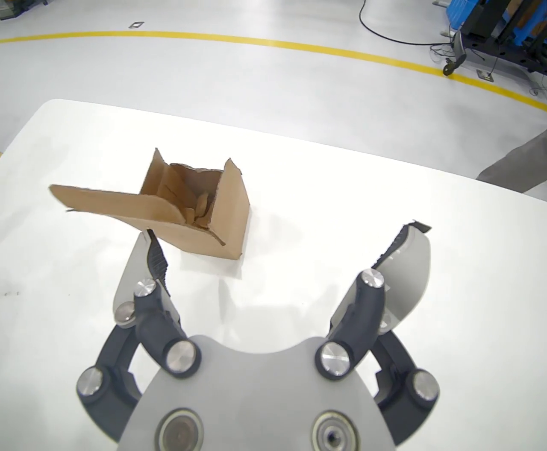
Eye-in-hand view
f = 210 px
Estimate the distance between the camera and the point at x=357, y=49.
A: 982 mm
B: 1449 mm
-> B
Which one's further back, the point at x=334, y=271 or the point at x=333, y=18?
A: the point at x=333, y=18
B: the point at x=334, y=271
-> A
Distance between the point at x=103, y=371 and the point at x=266, y=209 please
A: 848 mm
B: 125 mm
C: 448 mm
D: 236 mm
-> D
closest to cam between the point at x=336, y=129 and the point at x=266, y=209?
A: the point at x=266, y=209
B: the point at x=336, y=129
-> A
Please estimate how far the point at x=333, y=18 lies from the point at x=334, y=271.
A: 1259 mm
B: 2263 mm
-> B
how far away is the point at x=103, y=371 from the camera in this shot
A: 16 mm
B: 63 mm
C: 25 mm
D: 40 mm
-> B
